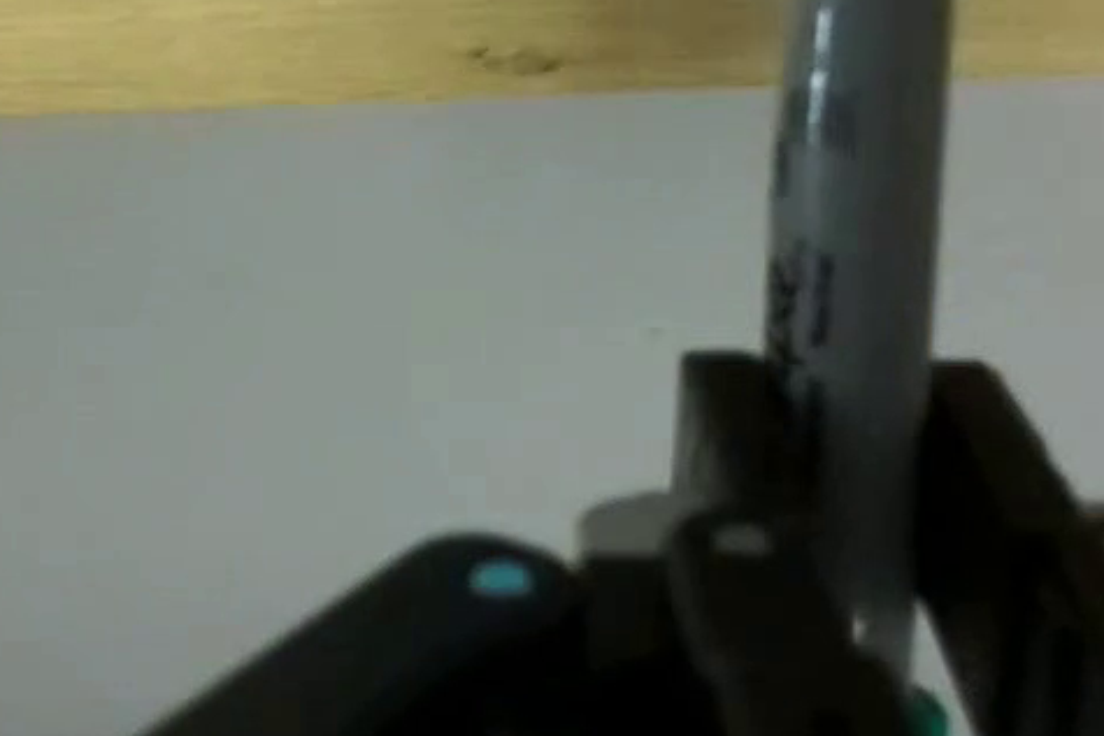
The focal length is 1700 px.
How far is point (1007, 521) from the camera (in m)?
0.138
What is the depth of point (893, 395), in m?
0.153
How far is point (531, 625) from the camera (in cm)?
11.6
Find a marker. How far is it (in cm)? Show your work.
Pixel: (865, 56)
Edges: (771, 232), (938, 241)
Size in pixels = sqrt((938 - 771)**2 + (241 - 232)**2) = 167 px
True size ~ 1.5 cm
Distance from the camera = focal length * true size / size in pixels = 1700 * 1.5 / 167 = 15.3 cm
